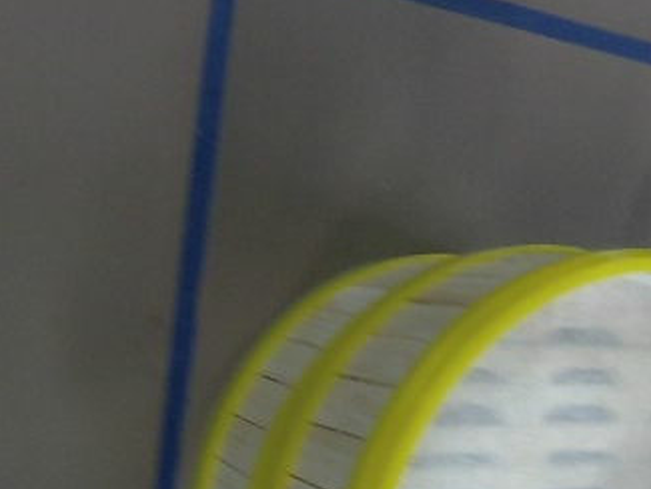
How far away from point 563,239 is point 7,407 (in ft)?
0.85

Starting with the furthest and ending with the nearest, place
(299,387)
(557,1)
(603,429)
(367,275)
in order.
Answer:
(557,1) → (367,275) → (603,429) → (299,387)

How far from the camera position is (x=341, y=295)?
1.170 ft

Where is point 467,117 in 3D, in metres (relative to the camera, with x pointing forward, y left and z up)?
(0.415, -0.060, 0.054)

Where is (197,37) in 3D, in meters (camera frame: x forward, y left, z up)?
(0.359, 0.049, 0.079)

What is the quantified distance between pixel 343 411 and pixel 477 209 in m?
0.16

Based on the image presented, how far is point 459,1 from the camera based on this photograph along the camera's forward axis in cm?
41.3

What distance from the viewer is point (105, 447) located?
343mm

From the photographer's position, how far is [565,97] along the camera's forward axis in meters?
0.44

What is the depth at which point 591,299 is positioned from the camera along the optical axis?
32.9 centimetres

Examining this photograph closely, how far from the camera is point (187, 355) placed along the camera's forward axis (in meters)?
0.36

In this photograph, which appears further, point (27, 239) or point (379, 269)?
point (379, 269)

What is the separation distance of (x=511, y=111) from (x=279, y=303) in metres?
0.14

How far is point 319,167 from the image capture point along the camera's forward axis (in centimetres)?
38.3

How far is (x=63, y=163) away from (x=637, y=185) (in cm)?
27.1

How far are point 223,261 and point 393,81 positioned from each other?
0.347 feet

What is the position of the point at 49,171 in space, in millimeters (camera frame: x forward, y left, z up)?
(333, 101, 27)

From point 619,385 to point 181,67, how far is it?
19.9 cm

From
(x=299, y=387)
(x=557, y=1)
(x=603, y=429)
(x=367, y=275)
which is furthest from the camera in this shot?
(x=557, y=1)

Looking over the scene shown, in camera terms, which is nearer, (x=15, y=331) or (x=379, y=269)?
(x=15, y=331)

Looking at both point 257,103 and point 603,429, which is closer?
point 603,429

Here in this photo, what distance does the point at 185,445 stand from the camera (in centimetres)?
35.6

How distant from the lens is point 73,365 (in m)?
0.34
